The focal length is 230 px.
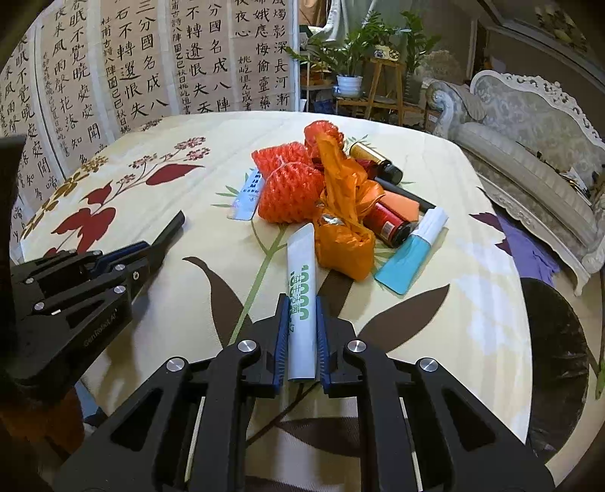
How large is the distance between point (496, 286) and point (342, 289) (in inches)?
5.08

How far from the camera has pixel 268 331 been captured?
0.090 metres

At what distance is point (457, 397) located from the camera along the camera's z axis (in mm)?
49

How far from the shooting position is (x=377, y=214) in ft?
0.545

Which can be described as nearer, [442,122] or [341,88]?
[341,88]

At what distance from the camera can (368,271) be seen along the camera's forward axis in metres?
0.145

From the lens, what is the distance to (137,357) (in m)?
0.106

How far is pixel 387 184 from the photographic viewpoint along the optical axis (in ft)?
0.706

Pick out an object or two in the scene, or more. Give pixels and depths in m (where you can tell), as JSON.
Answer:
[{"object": "pale blue strip packet", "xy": [246, 199], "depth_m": 0.206}, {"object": "gold label", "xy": [374, 159]}, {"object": "red bottle", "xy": [390, 223], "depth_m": 0.159}, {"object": "wooden stand", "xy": [376, 81], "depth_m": 1.031}, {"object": "ornate pale sofa", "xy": [529, 125]}, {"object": "crumpled orange bag", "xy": [344, 231], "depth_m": 0.136}]

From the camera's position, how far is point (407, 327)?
124mm

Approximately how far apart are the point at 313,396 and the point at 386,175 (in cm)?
21.1

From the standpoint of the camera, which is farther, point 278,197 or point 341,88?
point 341,88

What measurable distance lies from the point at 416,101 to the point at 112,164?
5.101 feet

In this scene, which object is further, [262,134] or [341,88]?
[341,88]

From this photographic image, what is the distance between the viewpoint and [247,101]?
969 millimetres

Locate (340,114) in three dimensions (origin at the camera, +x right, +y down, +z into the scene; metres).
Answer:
(0.271, -0.953, 1.516)

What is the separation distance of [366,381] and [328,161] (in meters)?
0.120

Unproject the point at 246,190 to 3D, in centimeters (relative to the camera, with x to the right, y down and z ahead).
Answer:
(-5.4, -5.1, 21.1)
